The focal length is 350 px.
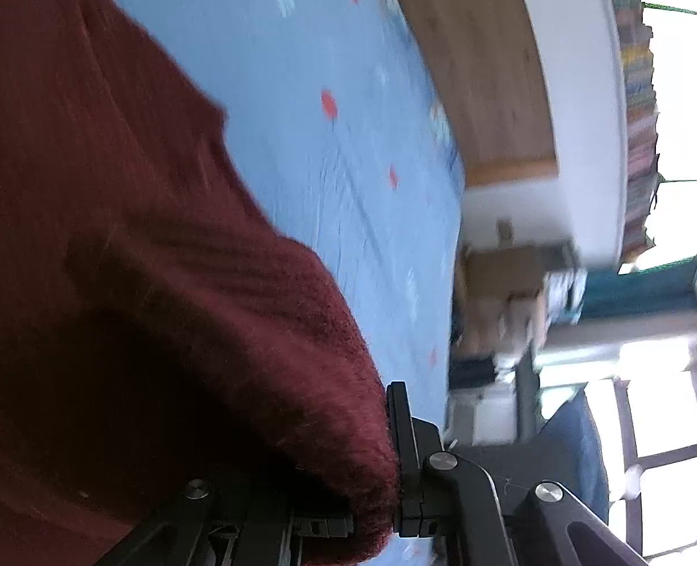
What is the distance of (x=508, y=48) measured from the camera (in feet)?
3.754

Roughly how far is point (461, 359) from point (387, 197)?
1429 millimetres

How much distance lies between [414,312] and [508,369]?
151.6 cm

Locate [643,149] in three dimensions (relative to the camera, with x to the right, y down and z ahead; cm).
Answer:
(155.9, -75.0, 129.5)

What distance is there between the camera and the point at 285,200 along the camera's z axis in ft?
1.240

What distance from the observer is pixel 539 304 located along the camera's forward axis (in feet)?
5.508

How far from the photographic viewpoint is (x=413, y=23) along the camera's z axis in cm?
116.2

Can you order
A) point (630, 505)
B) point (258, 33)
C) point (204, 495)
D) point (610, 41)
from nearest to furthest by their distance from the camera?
point (204, 495), point (258, 33), point (610, 41), point (630, 505)

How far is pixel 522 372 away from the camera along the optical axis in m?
1.637

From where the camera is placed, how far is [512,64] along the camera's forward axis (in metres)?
1.192

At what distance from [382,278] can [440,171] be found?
794 mm

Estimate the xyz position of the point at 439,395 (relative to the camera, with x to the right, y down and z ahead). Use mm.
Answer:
(244, 305, 905)

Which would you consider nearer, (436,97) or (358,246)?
(358,246)

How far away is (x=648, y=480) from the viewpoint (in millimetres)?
1466

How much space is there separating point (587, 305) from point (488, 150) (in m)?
1.305

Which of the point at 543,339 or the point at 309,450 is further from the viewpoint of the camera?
the point at 543,339

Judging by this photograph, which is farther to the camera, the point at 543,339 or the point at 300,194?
the point at 543,339

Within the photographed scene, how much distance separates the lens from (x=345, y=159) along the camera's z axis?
1.723ft

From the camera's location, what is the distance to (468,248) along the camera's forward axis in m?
2.066

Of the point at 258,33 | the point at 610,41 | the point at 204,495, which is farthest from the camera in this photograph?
the point at 610,41

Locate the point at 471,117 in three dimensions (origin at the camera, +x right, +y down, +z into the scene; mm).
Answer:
(549, -768, 1429)

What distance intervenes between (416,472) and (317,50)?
0.585 meters

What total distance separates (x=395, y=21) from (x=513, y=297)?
144.1cm
